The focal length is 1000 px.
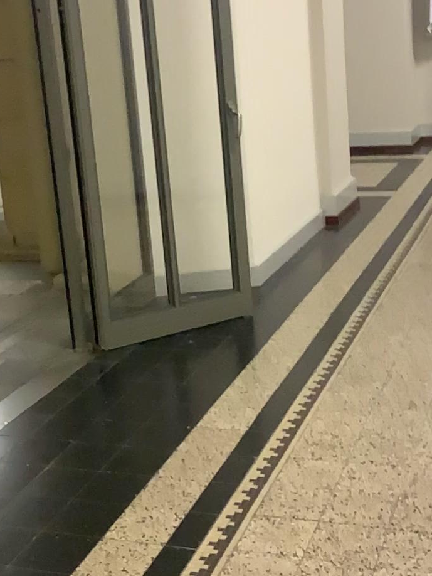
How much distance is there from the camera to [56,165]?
448 centimetres

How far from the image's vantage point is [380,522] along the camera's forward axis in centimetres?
295

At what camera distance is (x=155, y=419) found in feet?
12.6

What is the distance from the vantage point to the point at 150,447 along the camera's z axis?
361 centimetres

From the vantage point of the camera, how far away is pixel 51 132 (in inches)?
174

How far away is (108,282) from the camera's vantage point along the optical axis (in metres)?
4.85

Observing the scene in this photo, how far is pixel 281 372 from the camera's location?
418 cm

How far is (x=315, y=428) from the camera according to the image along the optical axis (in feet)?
11.9
